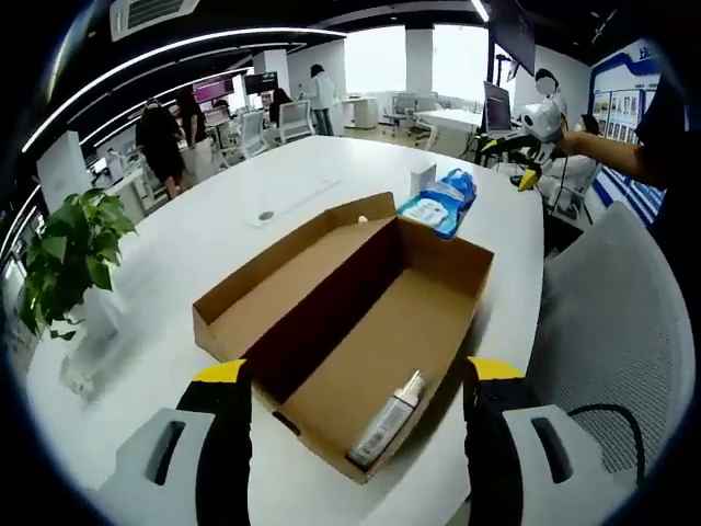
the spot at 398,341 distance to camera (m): 0.280
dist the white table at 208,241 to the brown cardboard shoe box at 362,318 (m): 0.413
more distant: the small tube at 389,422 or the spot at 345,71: spot at 345,71
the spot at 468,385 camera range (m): 0.092
